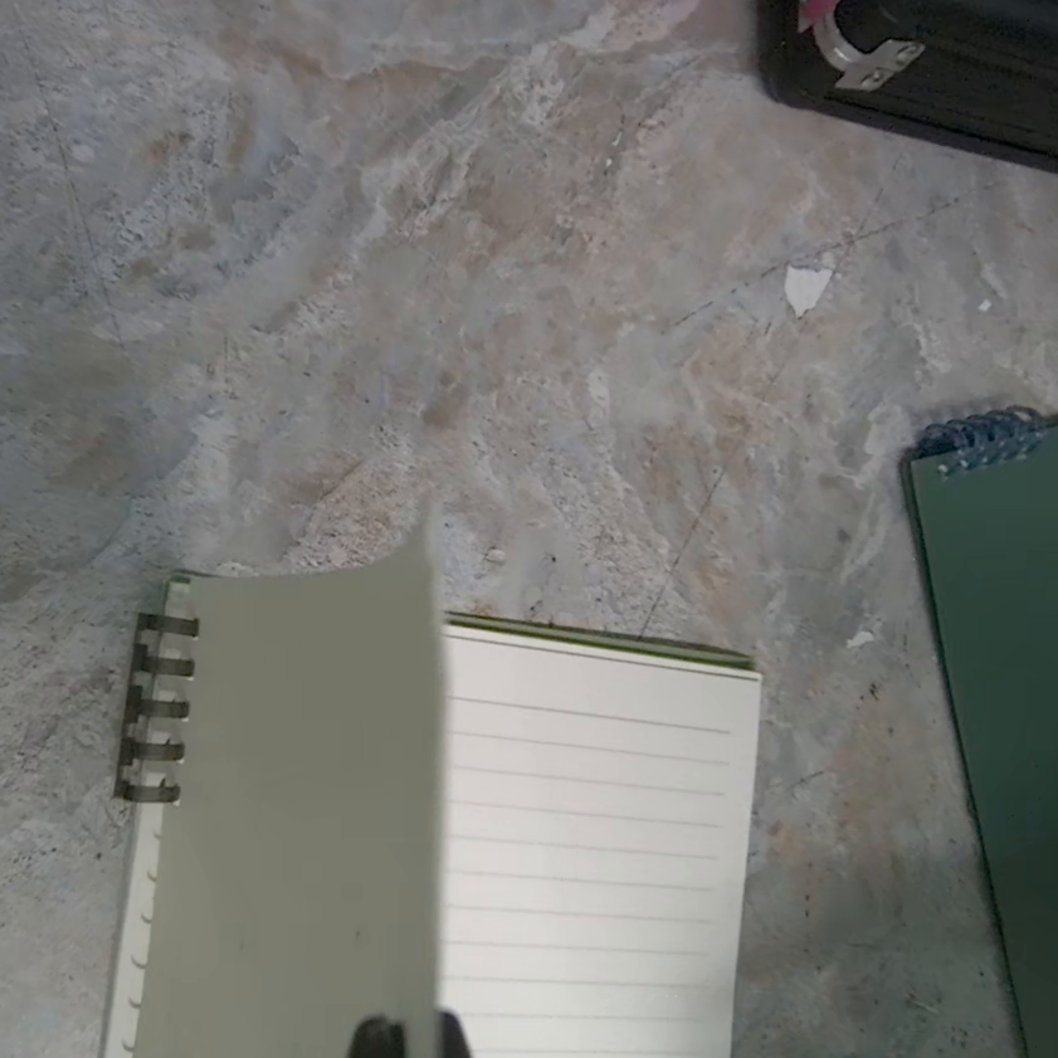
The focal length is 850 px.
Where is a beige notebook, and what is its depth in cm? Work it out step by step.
Position in the image: (502, 829)
Endpoints: (125, 917), (735, 959)
Size in the image = sqrt((735 - 125)^2 + (959 - 917)^2) = 611 px
Real size ≈ 18.1 cm
Distance = focal length * real size / size in the image = 850 * 18.1 / 611 = 25.2 cm
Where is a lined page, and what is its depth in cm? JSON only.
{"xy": [603, 746], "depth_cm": 25.3}
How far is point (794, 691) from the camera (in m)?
0.277
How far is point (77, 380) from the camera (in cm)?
22.0
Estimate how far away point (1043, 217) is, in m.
0.321
